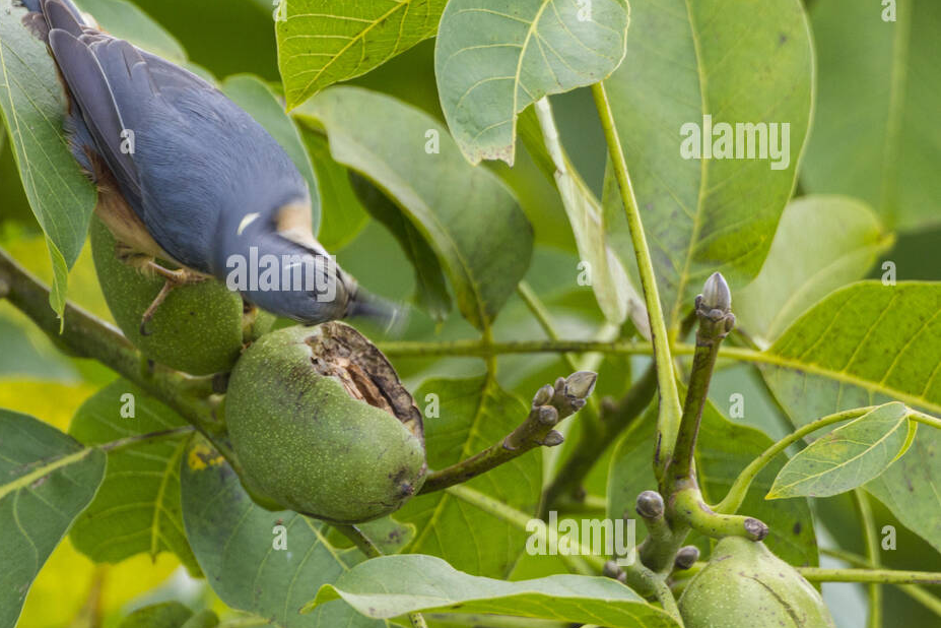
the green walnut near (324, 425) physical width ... 44 mm.
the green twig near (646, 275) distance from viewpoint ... 460 mm.
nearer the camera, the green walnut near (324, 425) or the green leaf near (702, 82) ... The green walnut.
